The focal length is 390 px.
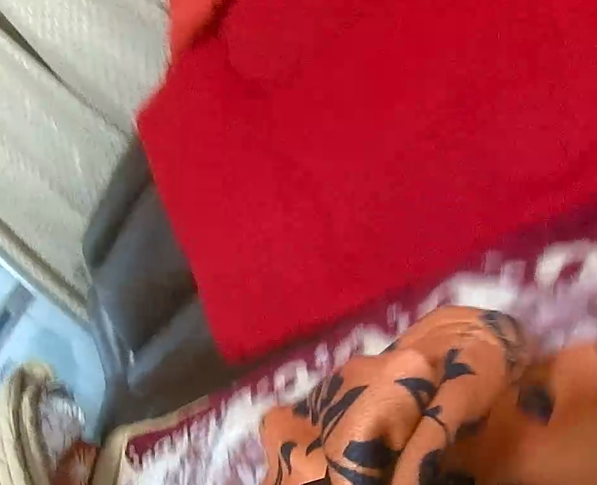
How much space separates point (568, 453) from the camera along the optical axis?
9.6cm

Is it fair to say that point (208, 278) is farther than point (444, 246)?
Yes

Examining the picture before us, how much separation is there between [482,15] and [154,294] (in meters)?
0.709

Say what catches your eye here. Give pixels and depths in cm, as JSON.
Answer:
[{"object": "orange floral cloth", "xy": [409, 406], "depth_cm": 9.5}]

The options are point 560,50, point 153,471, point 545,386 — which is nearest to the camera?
point 545,386

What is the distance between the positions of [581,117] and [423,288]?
21.5 centimetres

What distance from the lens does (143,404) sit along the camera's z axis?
2.610ft

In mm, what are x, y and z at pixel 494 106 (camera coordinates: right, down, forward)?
(172, -138, 320)

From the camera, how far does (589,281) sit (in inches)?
7.60

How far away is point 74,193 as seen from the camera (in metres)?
1.017

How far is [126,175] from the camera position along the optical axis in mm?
752

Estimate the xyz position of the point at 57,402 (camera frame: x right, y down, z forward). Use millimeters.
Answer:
(-594, 324, 748)

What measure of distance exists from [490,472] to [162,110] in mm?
687

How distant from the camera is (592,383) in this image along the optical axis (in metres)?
0.111

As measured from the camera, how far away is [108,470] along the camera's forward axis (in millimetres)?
719

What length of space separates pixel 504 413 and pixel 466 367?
0.140ft

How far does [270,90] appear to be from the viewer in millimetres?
494

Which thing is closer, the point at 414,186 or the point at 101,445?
the point at 414,186
